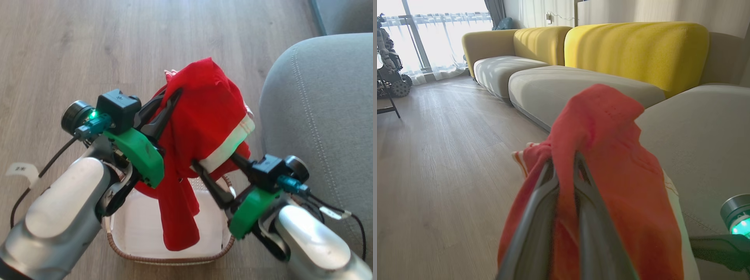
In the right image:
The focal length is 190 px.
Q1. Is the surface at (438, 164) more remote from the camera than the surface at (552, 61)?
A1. no

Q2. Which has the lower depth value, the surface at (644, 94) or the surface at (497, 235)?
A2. surface at (497, 235)

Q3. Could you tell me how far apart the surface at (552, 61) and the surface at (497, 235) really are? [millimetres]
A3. 1669

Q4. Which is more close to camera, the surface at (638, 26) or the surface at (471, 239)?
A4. surface at (471, 239)

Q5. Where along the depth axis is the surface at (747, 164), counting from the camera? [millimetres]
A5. 419

